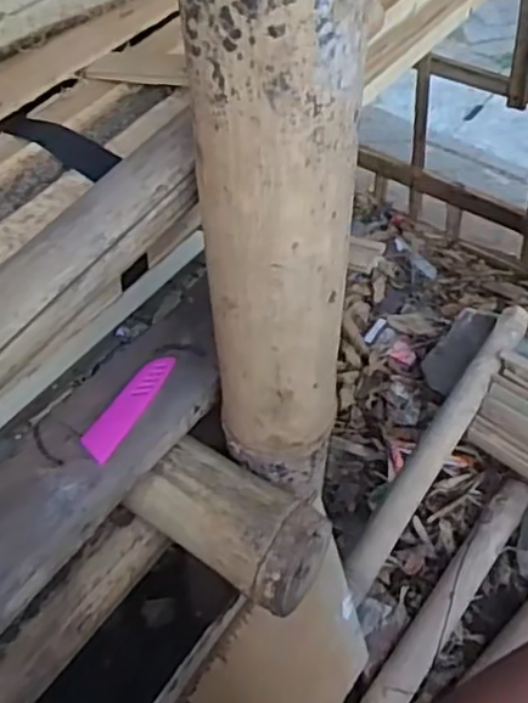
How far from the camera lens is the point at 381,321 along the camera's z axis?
1332 millimetres

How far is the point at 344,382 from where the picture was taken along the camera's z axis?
1.28 metres

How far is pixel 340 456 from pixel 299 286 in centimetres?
77.5

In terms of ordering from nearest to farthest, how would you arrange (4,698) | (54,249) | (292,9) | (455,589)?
(292,9)
(54,249)
(4,698)
(455,589)

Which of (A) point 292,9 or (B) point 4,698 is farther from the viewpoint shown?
(B) point 4,698

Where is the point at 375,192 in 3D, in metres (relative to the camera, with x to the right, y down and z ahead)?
(0.231, -0.330, 1.545)

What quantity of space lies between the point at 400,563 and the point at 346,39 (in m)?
0.85

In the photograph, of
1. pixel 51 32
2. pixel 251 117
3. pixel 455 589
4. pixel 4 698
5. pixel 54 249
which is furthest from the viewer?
pixel 455 589

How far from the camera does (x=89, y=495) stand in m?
0.51

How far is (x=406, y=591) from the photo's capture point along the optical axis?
101.9 cm

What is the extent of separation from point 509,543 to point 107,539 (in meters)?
0.65

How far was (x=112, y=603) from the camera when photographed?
595 millimetres

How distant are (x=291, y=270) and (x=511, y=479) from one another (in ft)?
2.59

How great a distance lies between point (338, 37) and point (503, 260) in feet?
3.91

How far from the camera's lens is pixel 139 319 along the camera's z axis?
64.4cm

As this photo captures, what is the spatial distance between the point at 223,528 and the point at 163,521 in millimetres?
51

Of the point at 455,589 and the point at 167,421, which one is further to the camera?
the point at 455,589

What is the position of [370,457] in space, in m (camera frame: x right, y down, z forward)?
(0.166, 0.166, 1.170)

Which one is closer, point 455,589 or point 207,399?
point 207,399

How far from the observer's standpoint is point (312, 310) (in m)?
0.44

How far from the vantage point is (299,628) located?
2.324 ft

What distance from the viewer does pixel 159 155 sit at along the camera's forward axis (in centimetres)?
41.3

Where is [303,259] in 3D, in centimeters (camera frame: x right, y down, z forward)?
(2.1, -5.0, 40.5)
